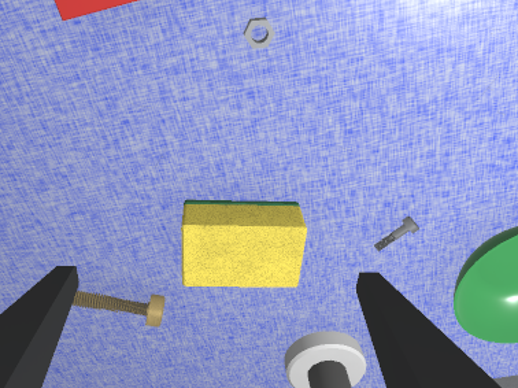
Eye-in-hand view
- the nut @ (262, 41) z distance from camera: 30.2 centimetres
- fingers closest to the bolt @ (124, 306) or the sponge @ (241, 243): the sponge
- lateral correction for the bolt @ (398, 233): right
